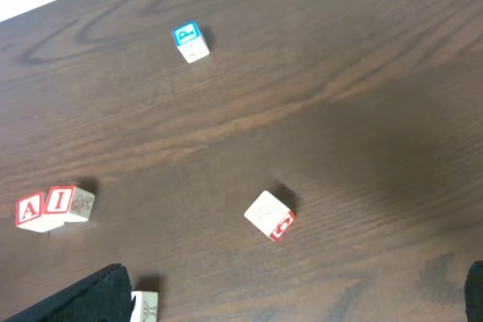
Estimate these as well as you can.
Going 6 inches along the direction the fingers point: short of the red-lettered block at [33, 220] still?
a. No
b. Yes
b
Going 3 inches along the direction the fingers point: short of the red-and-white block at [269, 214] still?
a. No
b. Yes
b
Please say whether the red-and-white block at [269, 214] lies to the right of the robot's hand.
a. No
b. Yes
a
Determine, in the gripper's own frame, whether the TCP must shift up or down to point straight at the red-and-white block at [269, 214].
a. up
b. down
b
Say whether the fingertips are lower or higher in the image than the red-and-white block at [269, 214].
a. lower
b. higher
a
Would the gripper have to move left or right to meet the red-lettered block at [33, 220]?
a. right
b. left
b
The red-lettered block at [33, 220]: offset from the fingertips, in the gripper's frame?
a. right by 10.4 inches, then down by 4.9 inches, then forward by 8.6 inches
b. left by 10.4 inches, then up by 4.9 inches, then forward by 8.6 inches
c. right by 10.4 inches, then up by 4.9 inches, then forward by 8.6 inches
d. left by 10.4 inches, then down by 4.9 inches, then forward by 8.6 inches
d
